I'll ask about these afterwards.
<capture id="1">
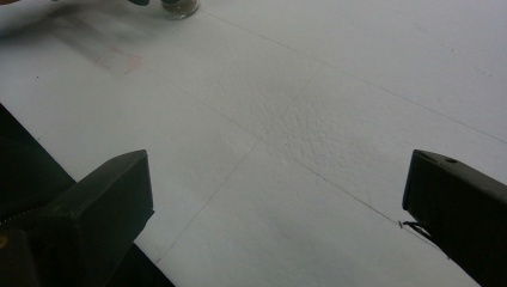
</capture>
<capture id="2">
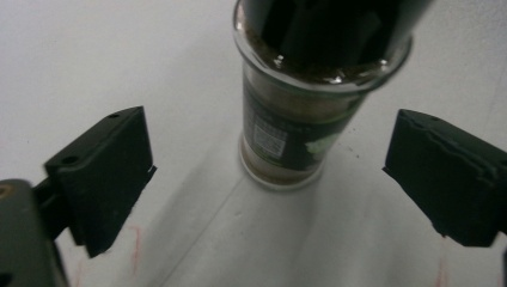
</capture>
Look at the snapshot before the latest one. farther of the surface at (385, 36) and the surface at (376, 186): the surface at (385, 36)
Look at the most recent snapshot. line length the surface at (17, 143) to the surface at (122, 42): 7.9 cm
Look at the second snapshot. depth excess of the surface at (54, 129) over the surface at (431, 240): 2.0 cm
